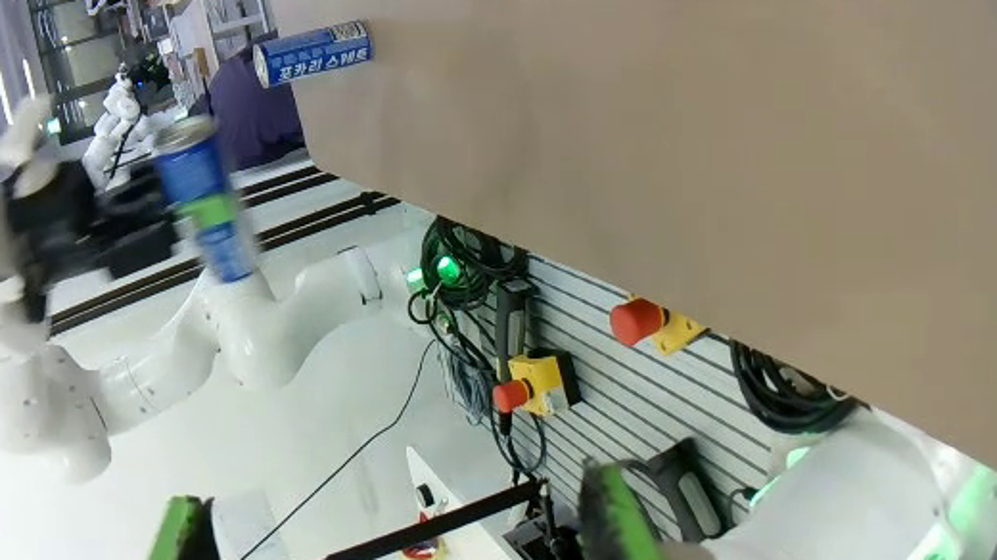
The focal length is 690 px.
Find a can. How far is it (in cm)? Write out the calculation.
Position in the image: (340, 45)
Opposite edges: (256, 67), (369, 37)
Span in the image = sqrt((369 - 256)^2 + (67 - 37)^2) = 117 px
Actual span: about 13.8 cm
Depth = focal length * actual span / span in the image = 690 * 13.8 / 117 = 81.4 cm
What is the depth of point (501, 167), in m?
0.612
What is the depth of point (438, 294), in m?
1.064
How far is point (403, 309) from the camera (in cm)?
108.7
